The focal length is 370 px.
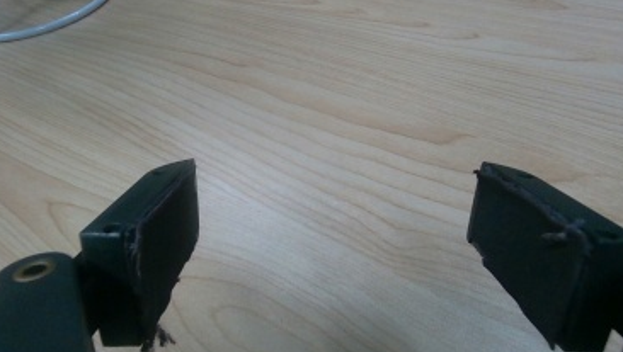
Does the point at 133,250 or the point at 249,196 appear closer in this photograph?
the point at 133,250

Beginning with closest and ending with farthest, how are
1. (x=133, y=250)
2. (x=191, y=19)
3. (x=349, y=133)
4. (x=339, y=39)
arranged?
1. (x=133, y=250)
2. (x=349, y=133)
3. (x=339, y=39)
4. (x=191, y=19)

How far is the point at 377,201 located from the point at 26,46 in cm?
27.1

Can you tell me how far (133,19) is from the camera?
27.2 centimetres

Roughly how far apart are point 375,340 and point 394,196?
0.061m

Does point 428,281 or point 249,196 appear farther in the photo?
point 249,196

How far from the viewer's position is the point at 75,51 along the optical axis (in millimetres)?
245

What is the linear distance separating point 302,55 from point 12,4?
0.264 m

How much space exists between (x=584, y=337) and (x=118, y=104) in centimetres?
22.3

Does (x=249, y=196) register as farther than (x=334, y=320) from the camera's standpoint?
Yes

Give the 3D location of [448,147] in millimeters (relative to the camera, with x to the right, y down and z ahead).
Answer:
(66, -14, 180)

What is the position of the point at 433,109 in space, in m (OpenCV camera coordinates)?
(0.064, -0.035, 0.197)

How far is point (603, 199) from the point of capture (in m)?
0.159

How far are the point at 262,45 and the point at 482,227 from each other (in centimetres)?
19.4

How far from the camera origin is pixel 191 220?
9.2 cm

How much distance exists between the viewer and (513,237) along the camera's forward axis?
83 mm

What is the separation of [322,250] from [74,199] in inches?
4.55

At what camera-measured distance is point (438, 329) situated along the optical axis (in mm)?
127

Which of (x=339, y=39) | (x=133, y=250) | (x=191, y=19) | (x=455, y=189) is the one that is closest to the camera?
(x=133, y=250)

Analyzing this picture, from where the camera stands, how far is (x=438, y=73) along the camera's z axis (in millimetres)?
217

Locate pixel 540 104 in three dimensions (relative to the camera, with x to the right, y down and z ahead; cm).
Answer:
(12.0, -3.8, 19.8)

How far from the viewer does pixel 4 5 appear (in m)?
0.295

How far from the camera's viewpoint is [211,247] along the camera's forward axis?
0.148m
